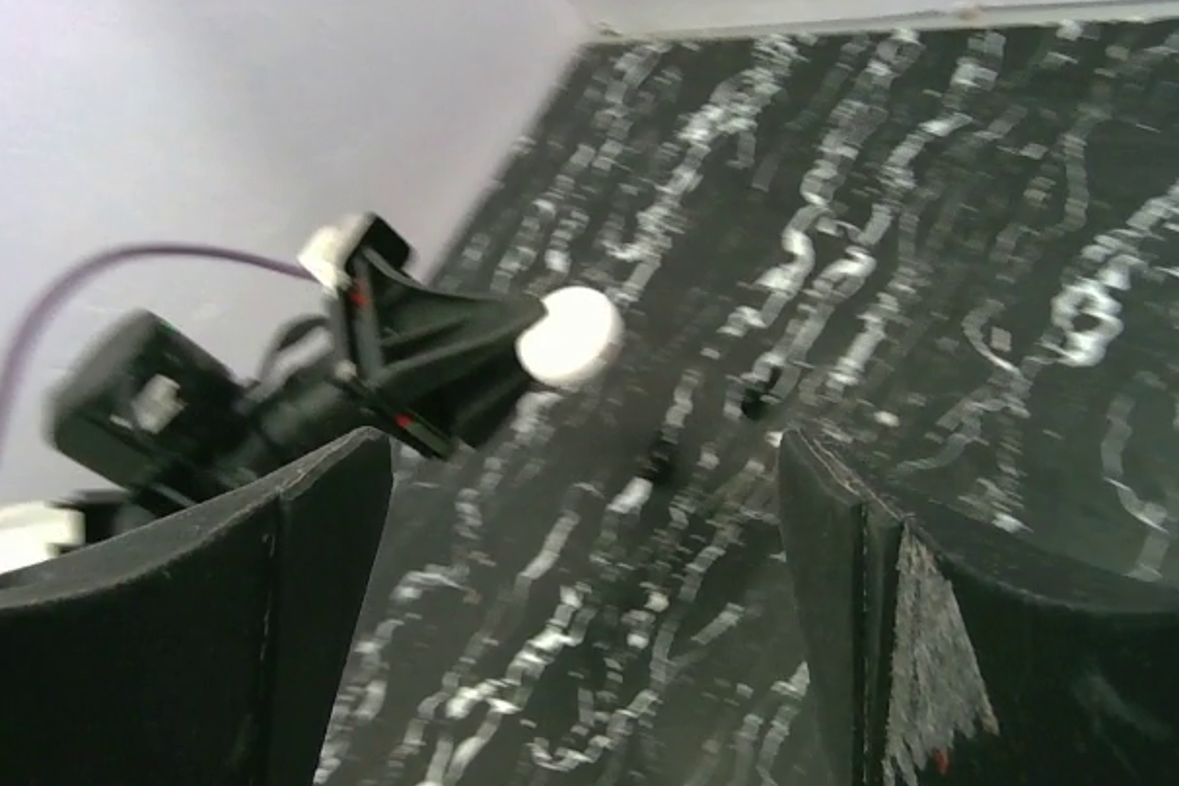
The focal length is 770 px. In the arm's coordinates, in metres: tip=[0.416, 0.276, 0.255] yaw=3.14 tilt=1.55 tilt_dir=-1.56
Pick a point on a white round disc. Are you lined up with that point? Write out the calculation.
White round disc: at (572, 343)
Where the gripper would land, going straight down: (951, 694)
Offset right in the picture ≈ -0.091 m
Offset up in the picture ≈ 0.139 m
Picture right, in the arm's axes = (cos(yaw), sin(yaw)) = (cos(3.14), sin(3.14)) = (-1.000, 0.002)
Picture up, in the arm's axes = (-sin(yaw), cos(yaw)) = (-0.002, -1.000)
Move = offset right × picture right + offset up × picture up = -0.091 × (-1.000, 0.002) + 0.139 × (-0.002, -1.000) = (0.091, -0.139) m
Goal = tip + move = (0.416, 0.276) + (0.091, -0.139) = (0.507, 0.137) m
Length of the move = √(0.091² + (-0.139)²) = 0.166 m
Lined up (within 0.02 m)? 0.166 ≥ 0.02, so no
